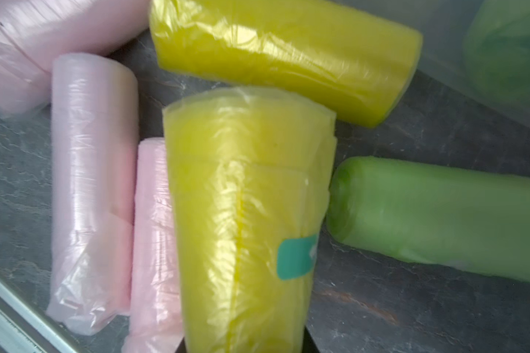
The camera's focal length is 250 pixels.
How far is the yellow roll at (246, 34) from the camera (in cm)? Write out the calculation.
Real size ≈ 12.6 cm
Edges: (151, 7), (409, 80)
Size in the image = √((409 − 151)² + (80 − 7)²) = 268 px
Depth = focal length × real size / size in the image = 250 × 12.6 / 268 = 11.8 cm
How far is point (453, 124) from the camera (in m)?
0.158
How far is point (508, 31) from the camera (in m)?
0.112
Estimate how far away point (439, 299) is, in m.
0.166
